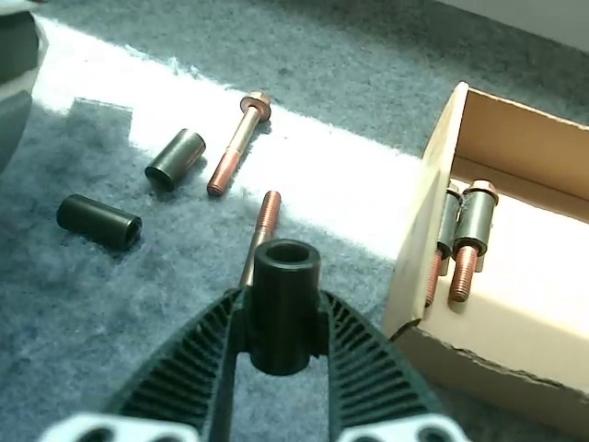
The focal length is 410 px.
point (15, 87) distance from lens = 0.160 metres
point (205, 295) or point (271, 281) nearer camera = Point (271, 281)
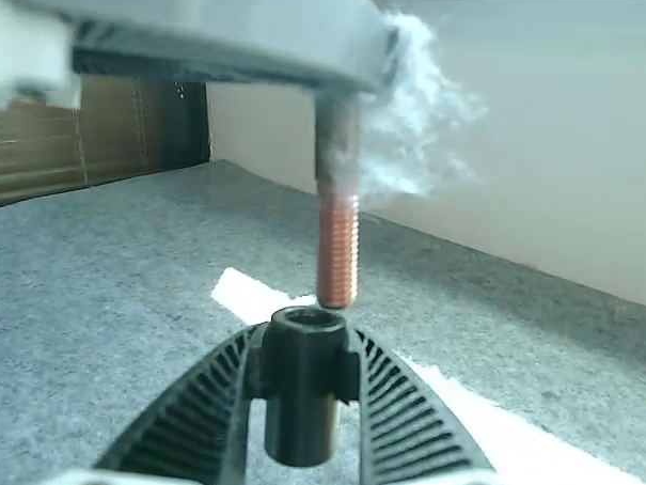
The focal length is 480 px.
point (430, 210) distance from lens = 0.536 metres
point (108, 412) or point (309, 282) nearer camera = Point (108, 412)
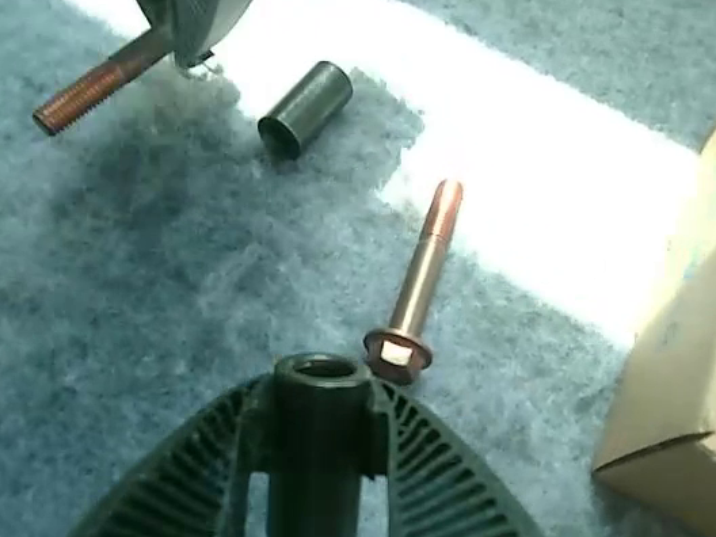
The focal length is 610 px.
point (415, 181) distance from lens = 0.214 metres
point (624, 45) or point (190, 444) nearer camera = Point (190, 444)
